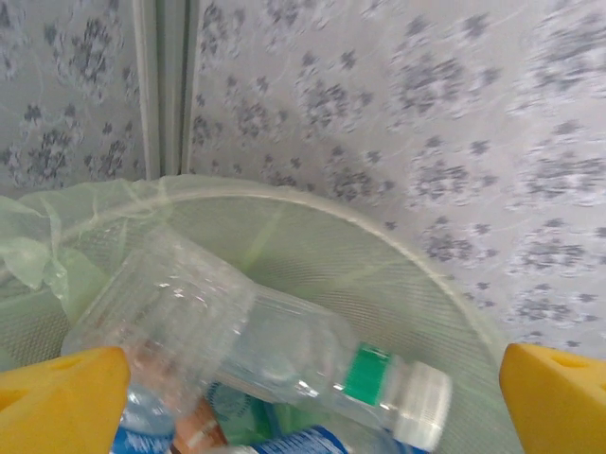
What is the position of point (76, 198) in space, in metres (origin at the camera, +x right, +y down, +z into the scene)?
(-0.094, -0.012, 0.150)

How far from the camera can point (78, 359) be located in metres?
0.081

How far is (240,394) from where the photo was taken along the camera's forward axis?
251mm

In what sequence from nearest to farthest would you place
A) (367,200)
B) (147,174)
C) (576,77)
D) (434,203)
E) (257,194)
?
(257,194), (576,77), (434,203), (367,200), (147,174)

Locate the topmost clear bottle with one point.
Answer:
[284,345]

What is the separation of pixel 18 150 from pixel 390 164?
0.282m

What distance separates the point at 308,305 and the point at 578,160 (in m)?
0.206

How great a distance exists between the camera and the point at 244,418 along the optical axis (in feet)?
0.815

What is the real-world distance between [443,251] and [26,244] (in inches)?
13.39

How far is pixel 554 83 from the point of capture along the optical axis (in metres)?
0.220

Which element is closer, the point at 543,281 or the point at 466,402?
the point at 466,402

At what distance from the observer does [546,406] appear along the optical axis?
76mm

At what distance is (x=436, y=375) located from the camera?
0.606 ft

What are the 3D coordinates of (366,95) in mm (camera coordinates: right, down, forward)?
(45, -102, 284)

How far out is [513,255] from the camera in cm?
33.6

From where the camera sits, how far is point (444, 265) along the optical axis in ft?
1.281

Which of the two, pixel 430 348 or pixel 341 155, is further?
pixel 341 155

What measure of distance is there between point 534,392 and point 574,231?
0.265m
